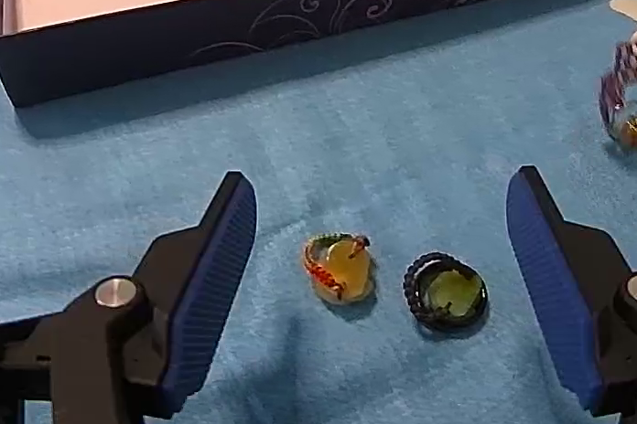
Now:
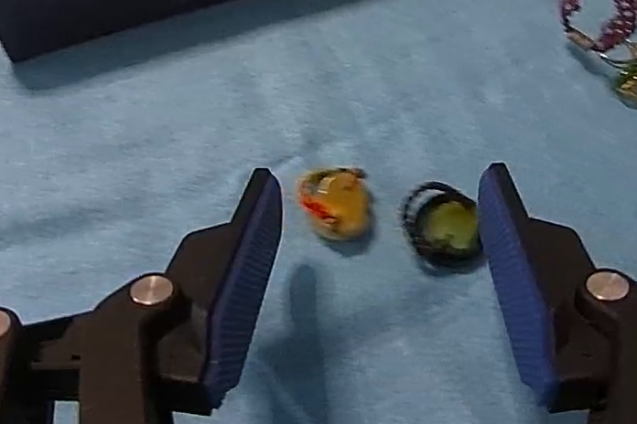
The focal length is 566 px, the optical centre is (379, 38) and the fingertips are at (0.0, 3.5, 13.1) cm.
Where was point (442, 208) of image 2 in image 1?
[442, 276]
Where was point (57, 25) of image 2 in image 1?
[63, 73]
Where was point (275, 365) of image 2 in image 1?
[280, 423]
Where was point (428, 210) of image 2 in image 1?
[428, 278]
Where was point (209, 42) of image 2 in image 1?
[215, 100]
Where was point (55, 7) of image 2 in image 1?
[61, 56]
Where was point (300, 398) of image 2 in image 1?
out of view
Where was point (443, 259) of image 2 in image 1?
[441, 325]
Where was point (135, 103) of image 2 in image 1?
[142, 160]
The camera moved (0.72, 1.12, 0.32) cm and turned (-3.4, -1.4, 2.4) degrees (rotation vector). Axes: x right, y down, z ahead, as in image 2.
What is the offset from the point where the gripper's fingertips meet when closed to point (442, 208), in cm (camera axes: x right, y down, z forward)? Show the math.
Match in image 1: (442, 276)
Lens distortion: too large to triangulate
Depth by eye ≈ 14.9 cm
Right of the camera = (x − centre x) × depth ÷ focal length = (442 − 379) × 14.9 ÷ 566 = 1.7 cm
Down from the camera = (y − centre y) × depth ÷ focal length = (208 − 38) × 14.9 ÷ 566 = 4.5 cm
Offset = (right, down, depth) − fingertips = (1.7, 4.5, 14.9) − (0.0, 3.5, 13.1) = (1.7, 1.0, 1.8) cm
Would closing now pinch that exact spot? maybe
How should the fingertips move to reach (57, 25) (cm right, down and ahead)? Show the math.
Match in image 1: (63, 73)
Lens distortion: too large to triangulate
Depth by eye ≈ 16.7 cm
Right of the camera ≈ -10.8 cm
Down from the camera ≈ -0.4 cm
Offset = (right, down, depth) − fingertips = (-10.8, -0.4, 16.7) − (0.0, 3.5, 13.1) = (-10.8, -3.9, 3.6) cm
Would closing now pinch that exact spot? no
